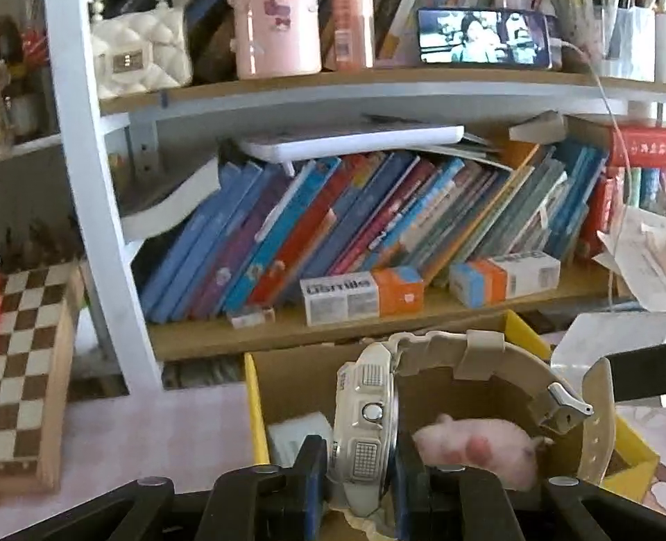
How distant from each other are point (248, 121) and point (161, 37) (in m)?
0.280

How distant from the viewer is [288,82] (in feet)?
1.623

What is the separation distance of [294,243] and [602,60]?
1.417ft

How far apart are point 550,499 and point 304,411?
36.5 centimetres

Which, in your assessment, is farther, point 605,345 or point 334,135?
point 334,135

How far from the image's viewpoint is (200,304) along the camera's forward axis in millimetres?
634

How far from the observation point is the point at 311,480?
0.319 feet

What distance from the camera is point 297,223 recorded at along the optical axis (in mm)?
620

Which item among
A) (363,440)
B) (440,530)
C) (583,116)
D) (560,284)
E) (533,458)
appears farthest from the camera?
(583,116)

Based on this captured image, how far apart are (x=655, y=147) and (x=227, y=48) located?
0.631 m

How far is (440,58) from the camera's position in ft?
1.711

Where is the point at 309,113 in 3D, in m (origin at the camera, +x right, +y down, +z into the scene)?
(-0.035, -0.228, 0.728)

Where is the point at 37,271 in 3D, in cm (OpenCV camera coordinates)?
(-35.6, -0.6, 55.4)

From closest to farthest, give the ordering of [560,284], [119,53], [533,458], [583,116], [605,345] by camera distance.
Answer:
[605,345]
[533,458]
[119,53]
[560,284]
[583,116]

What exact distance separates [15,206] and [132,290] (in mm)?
393

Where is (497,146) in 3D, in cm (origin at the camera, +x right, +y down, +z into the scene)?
(22.4, -17.6, 68.1)

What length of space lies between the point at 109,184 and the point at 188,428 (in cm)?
26.3

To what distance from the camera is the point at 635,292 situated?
0.528 meters

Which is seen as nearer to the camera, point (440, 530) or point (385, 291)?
point (440, 530)

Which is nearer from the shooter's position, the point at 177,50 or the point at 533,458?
the point at 533,458

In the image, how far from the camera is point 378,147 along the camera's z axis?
50.1 cm

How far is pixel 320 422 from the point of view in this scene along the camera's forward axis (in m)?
0.375

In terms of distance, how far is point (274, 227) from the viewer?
61.8 cm
